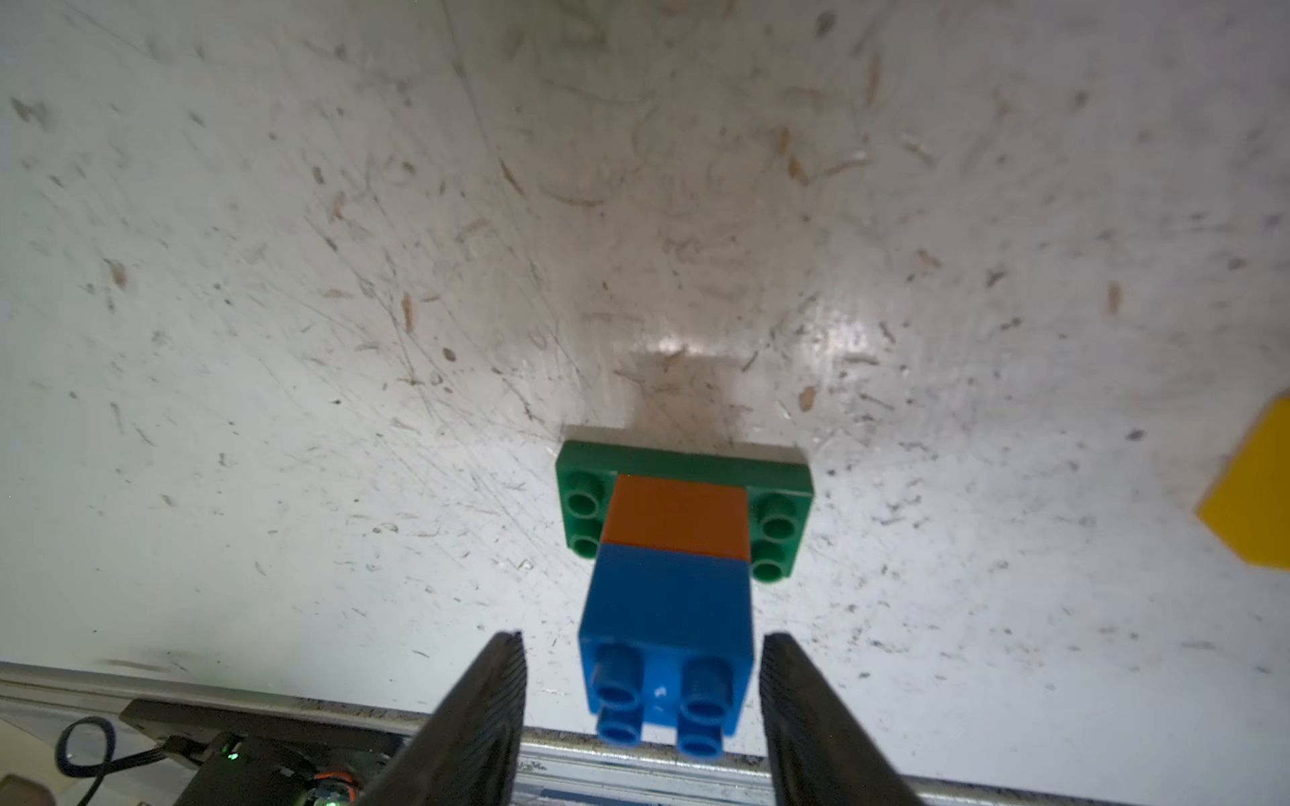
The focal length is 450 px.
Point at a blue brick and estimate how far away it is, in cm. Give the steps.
Location: (665, 633)
Endpoints: (580, 640), (752, 662)
Span in the image = √((752 − 580)² + (662 − 640)²) = 173 px
Actual span ≈ 3.0 cm
Depth = focal length × actual span ÷ span in the image = 450 × 3.0 ÷ 173 = 7.8 cm
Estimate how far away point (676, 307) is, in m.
0.09
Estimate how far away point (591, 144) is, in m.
0.08
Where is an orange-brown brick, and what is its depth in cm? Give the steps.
Location: (674, 516)
Endpoints: (609, 507), (747, 525)
Span in the image = √((747 − 609)² + (525 − 507)²) = 139 px
Actual span ≈ 3.1 cm
Depth = focal length × actual span ÷ span in the image = 450 × 3.1 ÷ 139 = 10.0 cm
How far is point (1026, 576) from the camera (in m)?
0.12
